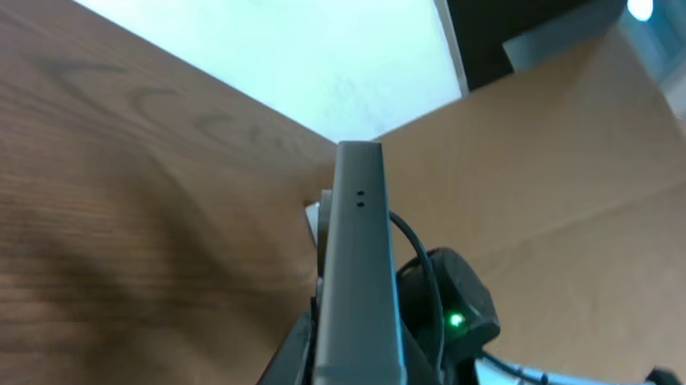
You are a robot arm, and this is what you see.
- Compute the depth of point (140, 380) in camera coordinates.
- 348 mm
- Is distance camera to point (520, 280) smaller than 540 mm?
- no
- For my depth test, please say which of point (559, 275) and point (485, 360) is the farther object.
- point (559, 275)
